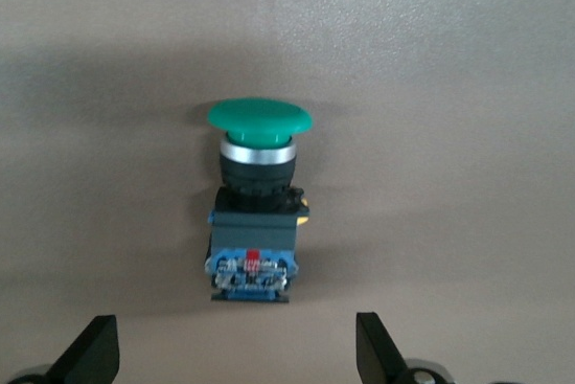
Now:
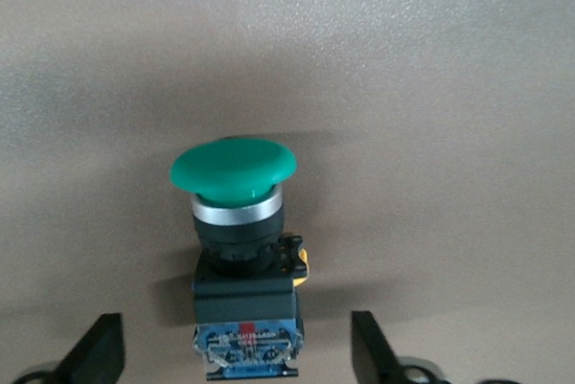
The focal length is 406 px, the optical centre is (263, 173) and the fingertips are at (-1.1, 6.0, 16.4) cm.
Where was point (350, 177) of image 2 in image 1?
[349, 145]
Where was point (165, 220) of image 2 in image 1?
[187, 162]
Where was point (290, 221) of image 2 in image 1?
[295, 175]
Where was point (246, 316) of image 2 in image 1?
[253, 245]
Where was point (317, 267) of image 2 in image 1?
[311, 220]
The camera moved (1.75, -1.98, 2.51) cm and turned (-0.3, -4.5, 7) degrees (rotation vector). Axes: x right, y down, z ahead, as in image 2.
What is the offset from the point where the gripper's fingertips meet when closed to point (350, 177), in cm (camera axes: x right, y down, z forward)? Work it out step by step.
In image 1: (349, 145)
Lens distortion: small
Corrected for the turn = (349, 145) rotated by (0.3, 4.5, -7) degrees = (379, 130)
Parallax in y = 130 − 177 = -47 px
Pixels from centre = 130 − 173 = -43 px
Depth = (focal length × move down − pixels from centre × move ahead) / parallax = (406 × (-1.98) − (-43) × 2.51) / (-47) = (-803.88 − (-107.93)) / (-47) = -695.95 / (-47) = 14.8 cm
Right of the camera = (x − centre x) × depth / focal length = (350 − 263) × 14.8 / 406 = 3.2 cm
Down from the camera = (y − centre y) × depth / focal length = (177 − 173) × 14.8 / 406 = 0.1 cm
Offset = (right, down, depth) − fingertips = (3.2, 0.1, 14.8) − (-1.1, 6.0, 16.4) = (4.3, -5.9, -1.6) cm
Would the fingertips close on that exact spot? no
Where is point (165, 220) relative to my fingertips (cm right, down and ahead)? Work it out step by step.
In image 1: (187, 162)
Lens distortion: small
Corrected for the turn = (187, 162) rotated by (0.3, 4.5, -7) degrees = (219, 167)
Parallax in x = 219 − 165 = 54 px
Pixels from centre = 219 − 263 = -44 px
Depth = (focal length × move right − pixels from centre × move ahead) / parallax = (406 × 1.75 − (-44) × 2.51) / 54 = (710.5 − (-110.44)) / 54 = 820.94 / 54 = 15.2 cm
Right of the camera = (x − centre x) × depth / focal length = (165 − 263) × 15.2 / 406 = -3.7 cm
Down from the camera = (y − centre y) × depth / focal length = (220 − 173) × 15.2 / 406 = 1.8 cm
Offset = (right, down, depth) − fingertips = (-3.7, 1.8, 15.2) − (-1.1, 6.0, 16.4) = (-2.6, -4.2, -1.2) cm
Would the fingertips close on that exact spot? no
